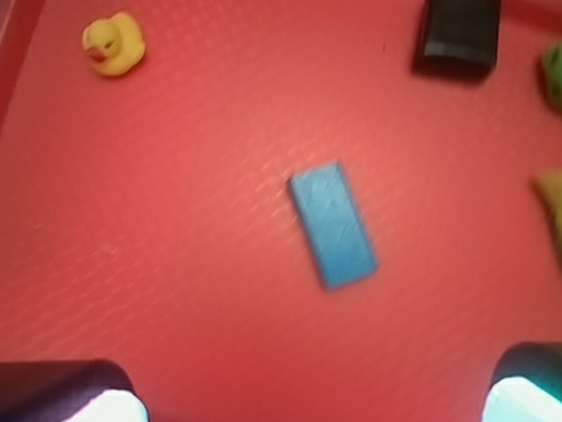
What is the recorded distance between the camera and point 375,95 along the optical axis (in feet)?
0.856

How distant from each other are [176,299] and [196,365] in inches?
1.46

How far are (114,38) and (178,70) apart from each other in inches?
1.46

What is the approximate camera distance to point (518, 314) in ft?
0.815

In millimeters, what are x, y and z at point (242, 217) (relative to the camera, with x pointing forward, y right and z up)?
(252, -21, -3)

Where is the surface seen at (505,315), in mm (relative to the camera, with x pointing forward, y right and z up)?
(248, 126, -59)

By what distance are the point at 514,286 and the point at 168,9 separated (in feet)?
0.830

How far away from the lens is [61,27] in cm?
26.3

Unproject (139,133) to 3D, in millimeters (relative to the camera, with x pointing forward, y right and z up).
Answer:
(256, -78, 43)

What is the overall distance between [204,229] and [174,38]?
0.363 feet

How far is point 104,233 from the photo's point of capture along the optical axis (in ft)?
0.821

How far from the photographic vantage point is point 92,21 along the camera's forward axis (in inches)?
10.36

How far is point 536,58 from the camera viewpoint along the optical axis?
26.4cm

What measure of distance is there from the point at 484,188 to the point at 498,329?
0.080 m

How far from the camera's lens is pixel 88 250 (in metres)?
0.249

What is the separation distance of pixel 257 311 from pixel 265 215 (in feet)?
0.171

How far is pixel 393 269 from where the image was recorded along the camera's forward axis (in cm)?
25.0

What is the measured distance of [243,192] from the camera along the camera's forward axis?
0.832 feet
